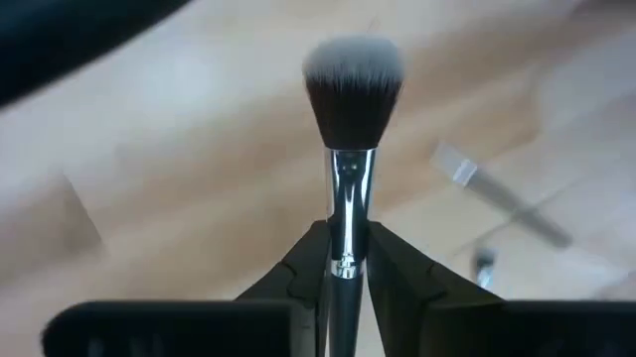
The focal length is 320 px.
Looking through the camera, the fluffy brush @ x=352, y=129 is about 9.2 cm away.
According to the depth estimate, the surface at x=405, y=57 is 17.5 cm from the camera.
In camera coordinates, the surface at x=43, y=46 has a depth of 13.0 cm.
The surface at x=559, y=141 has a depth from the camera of 21.3 cm.
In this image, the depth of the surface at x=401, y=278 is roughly 7.0 cm.
